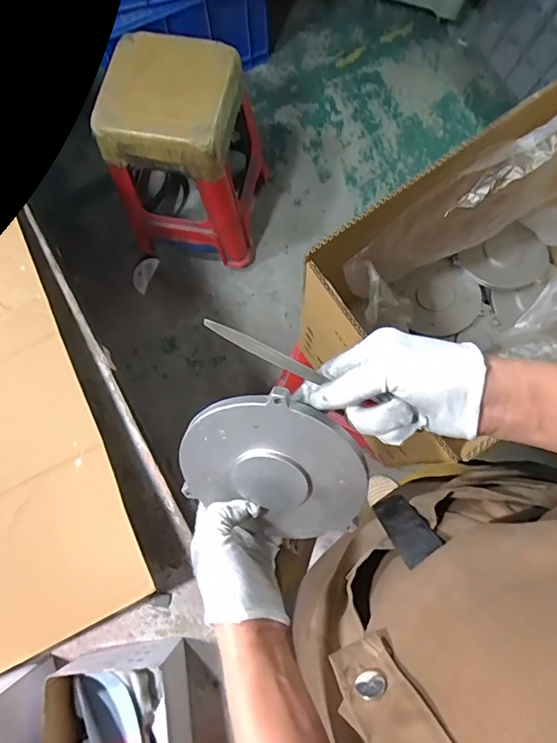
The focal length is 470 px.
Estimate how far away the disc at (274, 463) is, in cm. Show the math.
Endpoints: (178, 463), (366, 463)
Actual size ~ 14.0 cm
Size in the image = 366 - 178 = 188 px
Depth = focal length * actual size / size in the image = 470 * 14.0 / 188 = 35.0 cm
